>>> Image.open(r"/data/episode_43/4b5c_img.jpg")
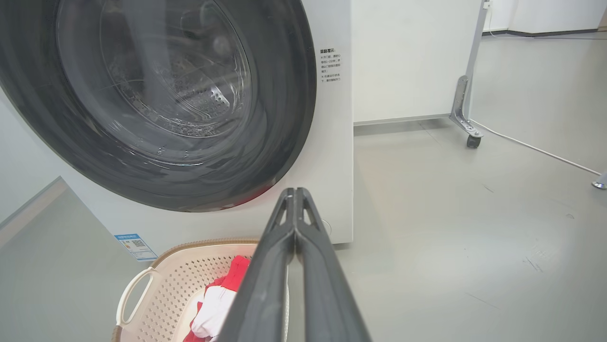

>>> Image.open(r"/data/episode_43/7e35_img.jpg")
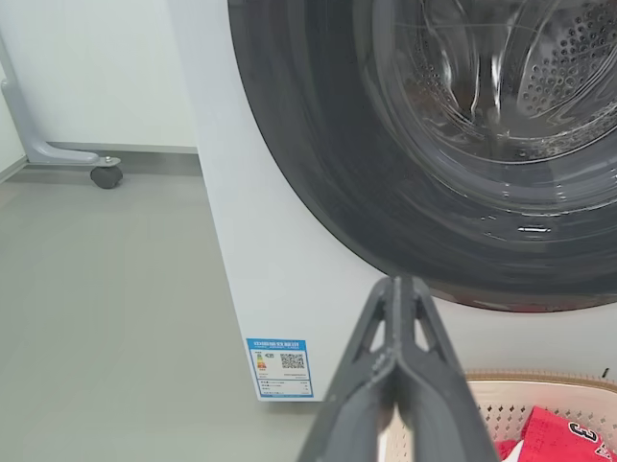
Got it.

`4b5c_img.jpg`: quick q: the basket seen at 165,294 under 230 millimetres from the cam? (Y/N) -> N
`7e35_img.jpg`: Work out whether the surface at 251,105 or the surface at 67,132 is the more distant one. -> The surface at 67,132 is the farther one.
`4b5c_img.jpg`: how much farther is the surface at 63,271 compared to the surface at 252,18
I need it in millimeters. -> Estimated 377 millimetres.
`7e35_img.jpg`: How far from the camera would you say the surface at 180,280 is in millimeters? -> Close to 865 millimetres.
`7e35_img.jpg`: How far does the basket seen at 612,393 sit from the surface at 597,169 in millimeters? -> That's roughly 234 millimetres.
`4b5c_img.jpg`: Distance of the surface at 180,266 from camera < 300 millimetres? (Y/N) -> N
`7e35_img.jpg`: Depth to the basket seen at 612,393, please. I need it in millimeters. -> 425 millimetres from the camera.
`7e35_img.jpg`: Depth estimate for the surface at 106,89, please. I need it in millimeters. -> The camera is 1087 millimetres from the surface at 106,89.
